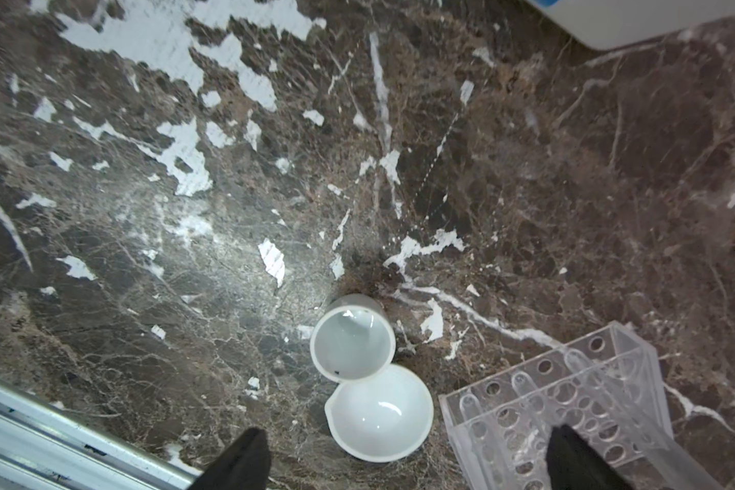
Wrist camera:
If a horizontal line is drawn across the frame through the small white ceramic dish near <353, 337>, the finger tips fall below it.
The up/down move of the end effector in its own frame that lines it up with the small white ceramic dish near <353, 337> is 45 millimetres down.
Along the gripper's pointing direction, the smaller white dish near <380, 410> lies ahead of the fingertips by 92 millimetres.
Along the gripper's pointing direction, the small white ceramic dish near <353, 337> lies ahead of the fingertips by 96 millimetres.
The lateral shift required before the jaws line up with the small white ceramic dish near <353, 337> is 29 millimetres left.
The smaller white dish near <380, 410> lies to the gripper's left.
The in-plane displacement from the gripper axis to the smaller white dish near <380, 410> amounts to 14 millimetres left and 97 millimetres down.
